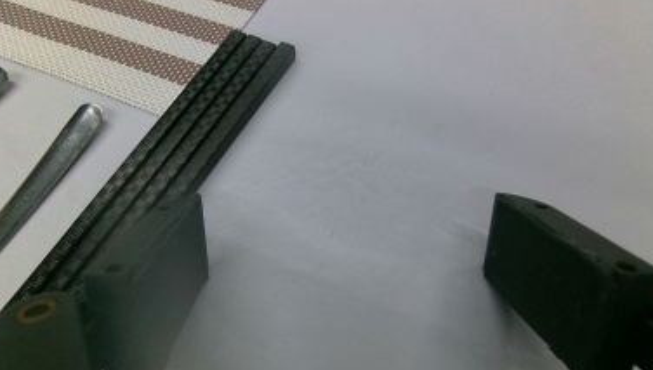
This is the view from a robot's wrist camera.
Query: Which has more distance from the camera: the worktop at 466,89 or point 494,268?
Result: the worktop at 466,89
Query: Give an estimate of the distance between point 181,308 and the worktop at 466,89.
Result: 116 millimeters
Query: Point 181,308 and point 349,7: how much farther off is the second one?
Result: 78 millimeters
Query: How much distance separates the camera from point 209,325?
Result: 95 millimeters
